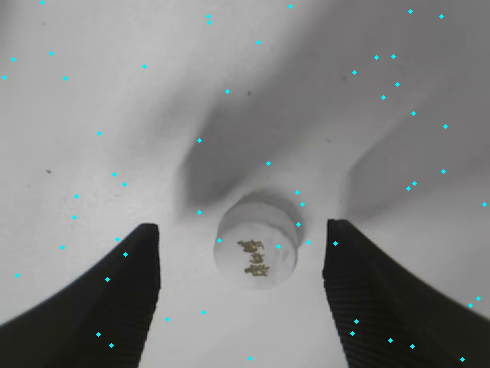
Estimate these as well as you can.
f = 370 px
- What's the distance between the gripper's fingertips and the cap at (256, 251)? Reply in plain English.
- The separation between the fingertips and the cap at (256, 251) measures 4 millimeters.
